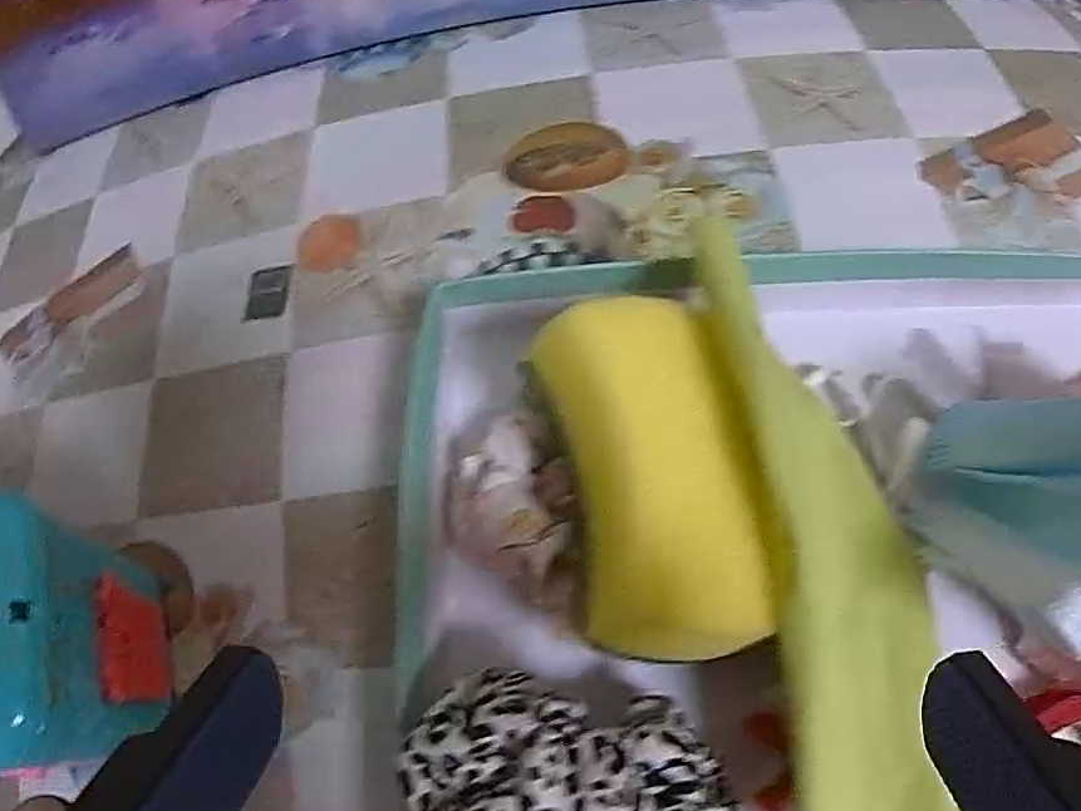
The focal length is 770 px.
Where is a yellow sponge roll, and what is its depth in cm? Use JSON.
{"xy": [645, 472], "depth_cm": 18.7}
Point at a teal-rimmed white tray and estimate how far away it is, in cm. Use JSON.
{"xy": [422, 547], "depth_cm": 22.5}
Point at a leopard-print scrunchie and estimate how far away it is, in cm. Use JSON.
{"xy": [570, 786], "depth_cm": 17.2}
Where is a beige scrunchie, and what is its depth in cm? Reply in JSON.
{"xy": [495, 497], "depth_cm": 22.1}
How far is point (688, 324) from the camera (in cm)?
21.4
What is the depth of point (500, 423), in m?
0.23
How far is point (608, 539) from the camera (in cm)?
18.6
